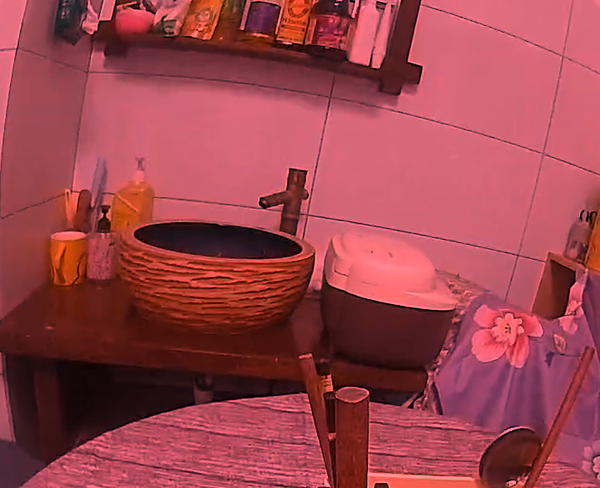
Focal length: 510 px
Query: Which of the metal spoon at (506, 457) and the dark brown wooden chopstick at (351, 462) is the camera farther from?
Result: the metal spoon
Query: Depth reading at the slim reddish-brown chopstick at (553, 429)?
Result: 29.8 cm
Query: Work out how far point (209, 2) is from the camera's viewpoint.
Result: 105.9 cm
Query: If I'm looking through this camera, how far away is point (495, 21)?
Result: 120.9 cm
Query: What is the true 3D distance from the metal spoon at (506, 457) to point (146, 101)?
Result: 113.1 cm
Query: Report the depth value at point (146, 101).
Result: 117.5 cm
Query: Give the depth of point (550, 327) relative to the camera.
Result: 91.3 cm
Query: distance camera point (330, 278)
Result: 86.2 cm
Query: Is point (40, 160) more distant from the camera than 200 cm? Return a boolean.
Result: false
